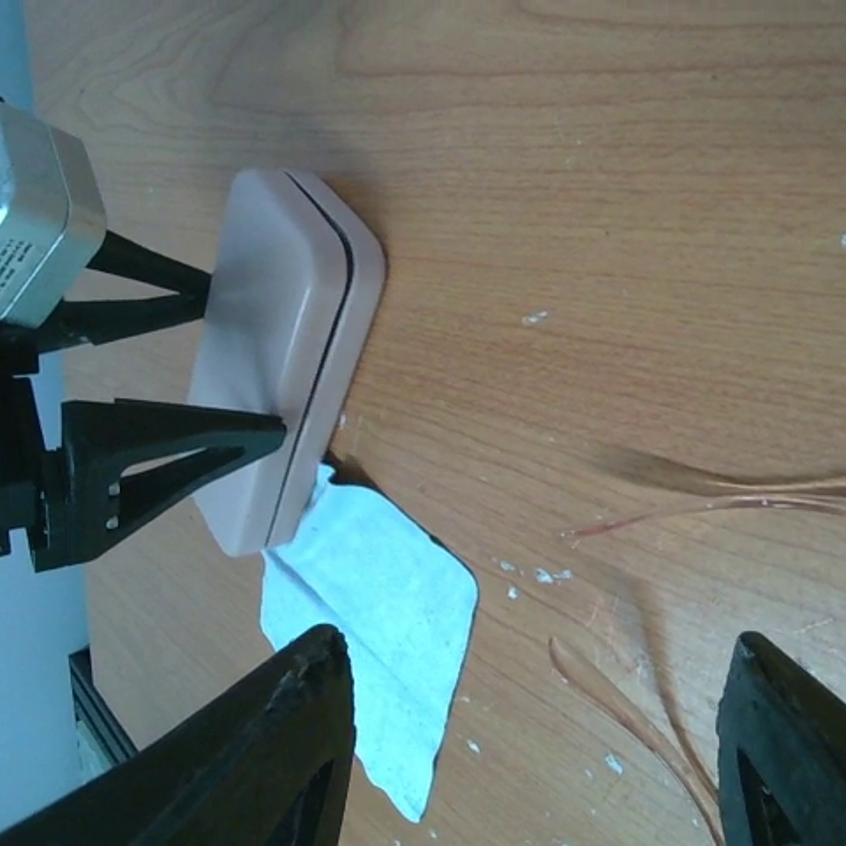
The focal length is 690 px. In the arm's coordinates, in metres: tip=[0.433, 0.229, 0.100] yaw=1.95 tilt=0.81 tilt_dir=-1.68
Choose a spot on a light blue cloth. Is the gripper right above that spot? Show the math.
Light blue cloth: at (362, 571)
Where the gripper would land: (799, 522)
Offset right in the image ≈ -0.182 m
Offset up in the image ≈ -0.057 m
Image right, in the arm's axes = (cos(yaw), sin(yaw)) = (cos(1.95), sin(1.95)) = (-0.370, 0.929)
Image up, in the arm's axes = (-sin(yaw), cos(yaw)) = (-0.929, -0.370)
Move = offset right × image right + offset up × image up = -0.182 × (-0.370, 0.929) + (-0.057) × (-0.929, -0.370) = (0.120, -0.148) m
Target = tip + move = (0.433, 0.229) + (0.120, -0.148) = (0.553, 0.081) m
Distance to move = √(0.120² + (-0.148)²) = 0.191 m
Lined up (within 0.02 m)? 0.191 ≥ 0.02, so no
